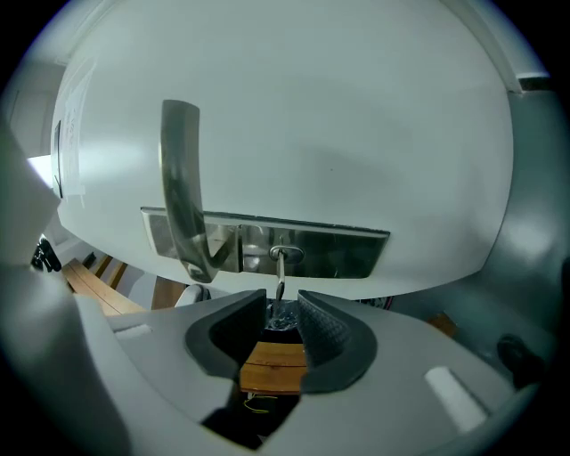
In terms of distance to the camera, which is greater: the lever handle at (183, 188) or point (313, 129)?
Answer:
point (313, 129)
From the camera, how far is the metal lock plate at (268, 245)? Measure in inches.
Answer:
6 inches
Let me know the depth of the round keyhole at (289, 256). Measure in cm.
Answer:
15 centimeters
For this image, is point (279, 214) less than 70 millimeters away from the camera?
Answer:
no
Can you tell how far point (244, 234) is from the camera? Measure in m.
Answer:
0.14 meters
